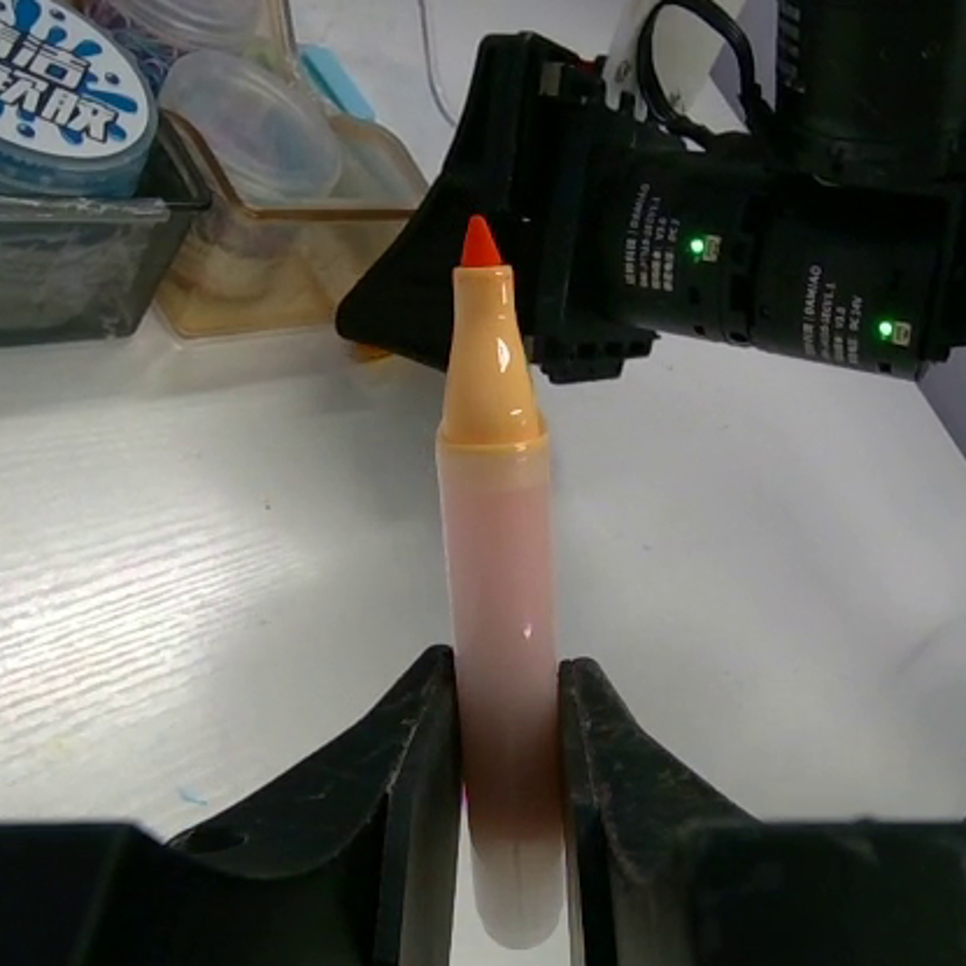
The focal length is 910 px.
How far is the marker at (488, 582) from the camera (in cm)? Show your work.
Physical size ≈ 1.3 cm
Edges: (449, 586), (551, 577)
Size in pixels = √((551 − 449)² + (586 − 577)²) = 102 px
Depth = focal length × physical size ÷ size in pixels = 910 × 1.3 ÷ 102 = 11.6 cm
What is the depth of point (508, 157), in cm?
26.4
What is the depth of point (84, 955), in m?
0.032
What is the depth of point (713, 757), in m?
0.373
